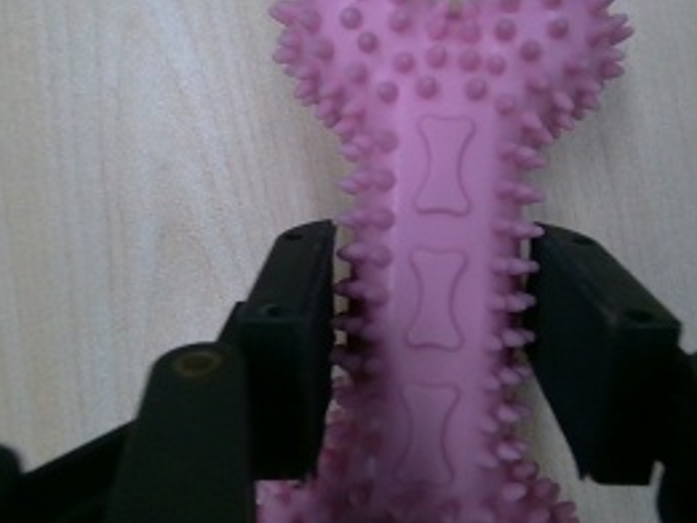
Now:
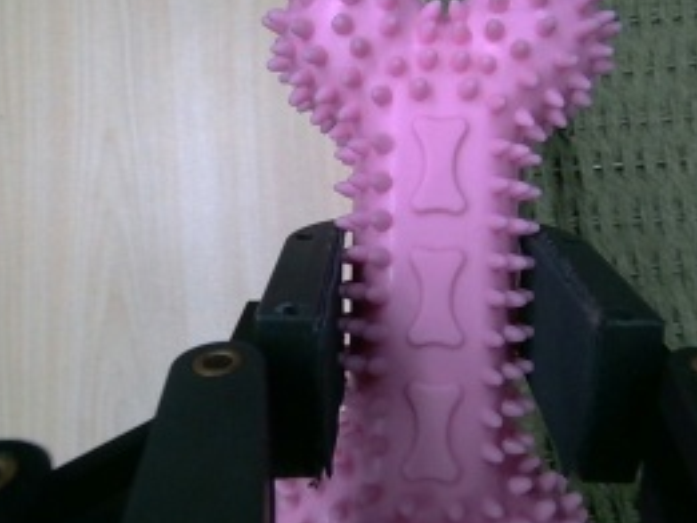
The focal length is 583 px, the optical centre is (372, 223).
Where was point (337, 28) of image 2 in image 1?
moved
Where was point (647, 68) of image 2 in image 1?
out of view
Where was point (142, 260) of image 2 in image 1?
[236, 139]
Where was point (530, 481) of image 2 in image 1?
on the gripper
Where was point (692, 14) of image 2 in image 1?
out of view
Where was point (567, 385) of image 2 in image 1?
on the gripper
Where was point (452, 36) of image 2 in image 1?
moved
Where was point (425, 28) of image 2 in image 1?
moved
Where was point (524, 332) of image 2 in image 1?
on the gripper
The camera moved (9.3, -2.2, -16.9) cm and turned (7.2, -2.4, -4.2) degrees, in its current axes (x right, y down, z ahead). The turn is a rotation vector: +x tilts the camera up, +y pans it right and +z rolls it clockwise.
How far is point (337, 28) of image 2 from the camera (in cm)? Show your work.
Same point in image 1: it moved, so can't triangulate
Estimated depth: about 7.7 cm
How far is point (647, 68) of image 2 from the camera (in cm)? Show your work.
Same point in image 1: out of view, so can't triangulate
Estimated depth: about 28.0 cm
